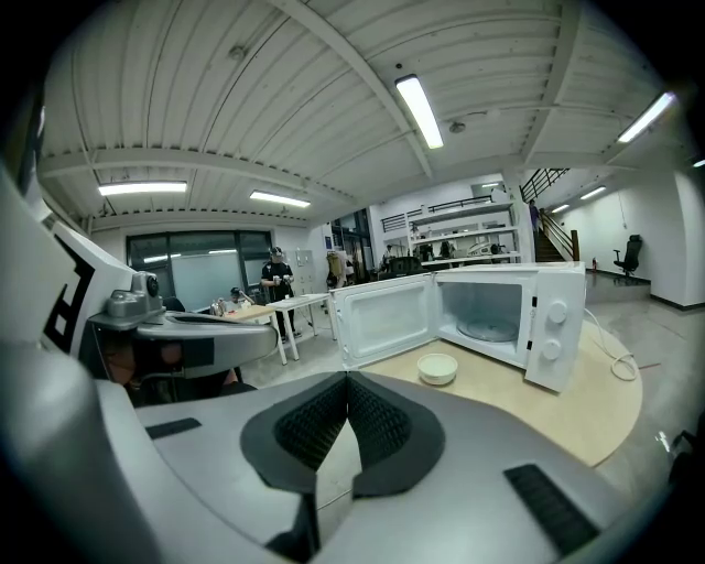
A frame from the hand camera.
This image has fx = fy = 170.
1. Report the depth value at the point at column 306, row 297.
~2.39 m.
2. Depth reading at the bowl at column 436, row 369?
~0.36 m.
3. What's the distance to the point at column 351, row 190 from the camera position?
~3.43 m.
